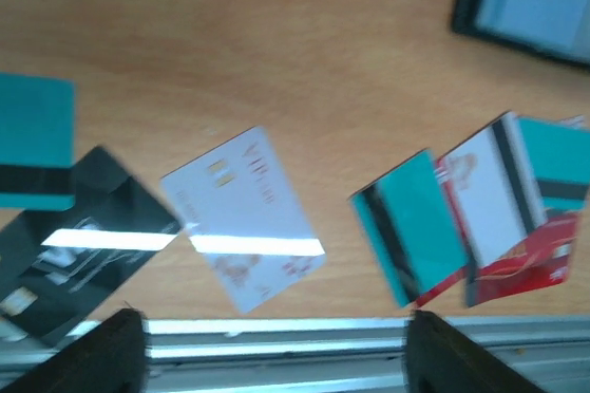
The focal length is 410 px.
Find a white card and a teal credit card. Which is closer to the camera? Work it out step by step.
White card: at (235, 203), depth: about 20.2 cm
Teal credit card: at (5, 124), depth: about 16.1 cm
Depths: 16.1 < 20.2
Closer: teal credit card
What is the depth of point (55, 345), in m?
0.19
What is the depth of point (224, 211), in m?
0.20
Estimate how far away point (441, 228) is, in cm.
24.7
